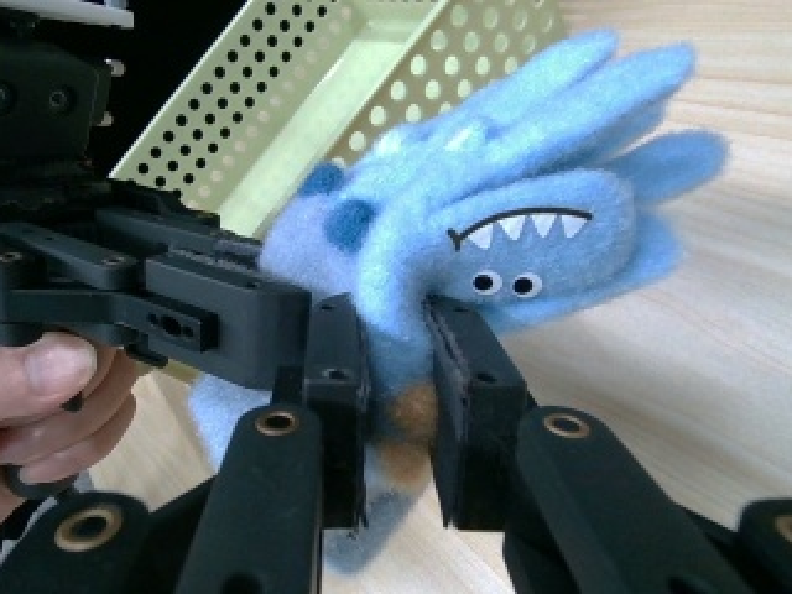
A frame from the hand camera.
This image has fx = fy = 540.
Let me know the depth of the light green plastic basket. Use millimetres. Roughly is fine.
424 mm.
